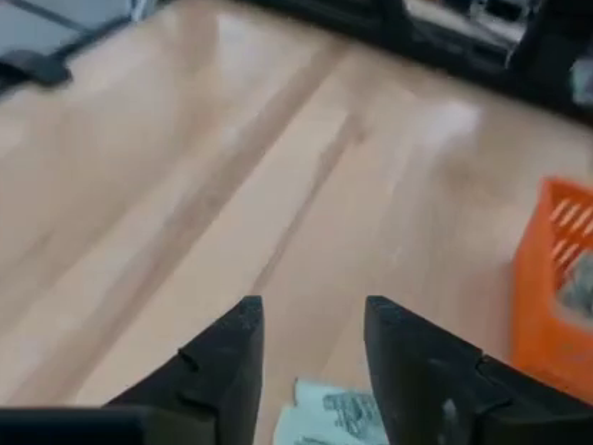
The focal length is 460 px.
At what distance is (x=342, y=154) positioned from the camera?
0.34 meters

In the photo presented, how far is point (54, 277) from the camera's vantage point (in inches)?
8.96

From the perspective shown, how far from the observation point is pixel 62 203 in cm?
26.1

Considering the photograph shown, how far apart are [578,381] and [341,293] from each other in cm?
12.2

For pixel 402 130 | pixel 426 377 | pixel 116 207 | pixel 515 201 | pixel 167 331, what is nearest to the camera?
pixel 426 377

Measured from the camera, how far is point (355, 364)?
22.9 cm

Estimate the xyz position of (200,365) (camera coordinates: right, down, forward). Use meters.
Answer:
(-0.015, 0.022, 0.069)

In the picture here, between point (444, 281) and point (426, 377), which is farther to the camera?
point (444, 281)

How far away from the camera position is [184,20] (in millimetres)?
443

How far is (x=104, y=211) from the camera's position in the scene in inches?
10.38

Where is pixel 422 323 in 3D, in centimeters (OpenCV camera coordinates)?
(2.4, 1.9, 9.0)

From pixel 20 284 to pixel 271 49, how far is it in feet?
1.02

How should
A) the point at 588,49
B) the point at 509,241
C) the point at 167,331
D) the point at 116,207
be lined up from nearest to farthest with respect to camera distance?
the point at 167,331 < the point at 116,207 < the point at 509,241 < the point at 588,49

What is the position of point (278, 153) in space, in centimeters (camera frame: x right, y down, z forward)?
(-1.3, -4.9, 33.1)

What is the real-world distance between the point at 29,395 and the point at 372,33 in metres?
0.42

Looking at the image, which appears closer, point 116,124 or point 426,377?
point 426,377

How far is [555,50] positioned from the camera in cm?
42.4

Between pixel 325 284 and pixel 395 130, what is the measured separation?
6.84 inches

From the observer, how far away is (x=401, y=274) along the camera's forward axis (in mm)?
276

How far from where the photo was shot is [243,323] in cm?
8.7

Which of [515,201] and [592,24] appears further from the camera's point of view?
[592,24]

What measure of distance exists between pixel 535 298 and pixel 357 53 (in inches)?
12.31

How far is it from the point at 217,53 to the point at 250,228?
0.686 ft
